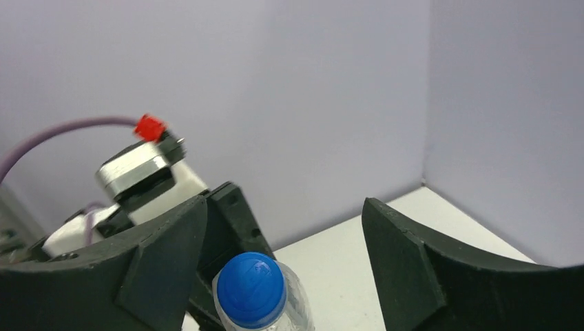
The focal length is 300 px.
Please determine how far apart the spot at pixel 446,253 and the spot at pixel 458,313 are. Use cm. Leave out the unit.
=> 1.6
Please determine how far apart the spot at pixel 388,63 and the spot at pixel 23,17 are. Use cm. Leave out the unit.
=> 76.6
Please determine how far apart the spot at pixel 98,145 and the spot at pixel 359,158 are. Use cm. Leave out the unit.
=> 66.6
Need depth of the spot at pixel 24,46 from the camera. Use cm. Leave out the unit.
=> 50.2
